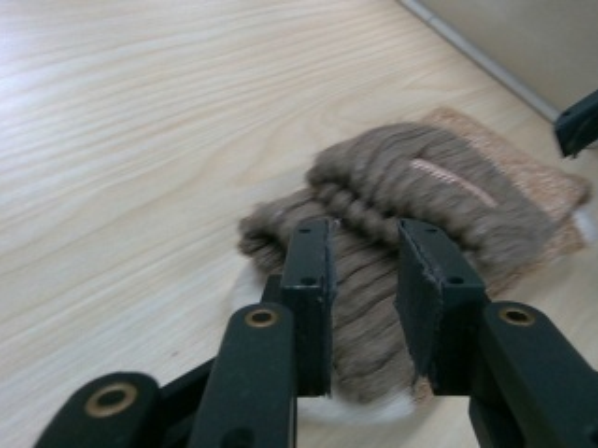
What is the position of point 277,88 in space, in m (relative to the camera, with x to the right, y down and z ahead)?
(-0.013, -0.087, 0.263)

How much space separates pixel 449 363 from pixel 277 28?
28.7 cm

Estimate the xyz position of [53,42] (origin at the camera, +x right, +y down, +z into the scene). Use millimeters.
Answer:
(-140, -104, 244)

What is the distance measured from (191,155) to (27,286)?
0.09 m

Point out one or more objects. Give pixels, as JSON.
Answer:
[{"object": "brown ribbed cuff", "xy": [425, 187]}]

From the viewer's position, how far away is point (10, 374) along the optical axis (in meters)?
0.15

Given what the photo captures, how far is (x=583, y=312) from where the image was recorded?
213 mm

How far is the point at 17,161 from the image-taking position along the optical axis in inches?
7.70

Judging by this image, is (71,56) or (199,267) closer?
(199,267)

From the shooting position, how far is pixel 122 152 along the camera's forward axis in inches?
8.30

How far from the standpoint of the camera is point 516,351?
0.190 ft

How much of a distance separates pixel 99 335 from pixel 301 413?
0.271 ft

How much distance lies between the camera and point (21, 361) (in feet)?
0.50

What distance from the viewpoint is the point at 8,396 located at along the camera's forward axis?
14.5cm

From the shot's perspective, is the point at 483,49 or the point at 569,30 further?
the point at 483,49

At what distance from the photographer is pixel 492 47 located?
0.32 m

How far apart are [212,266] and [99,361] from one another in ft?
0.18

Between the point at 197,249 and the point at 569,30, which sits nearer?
the point at 197,249
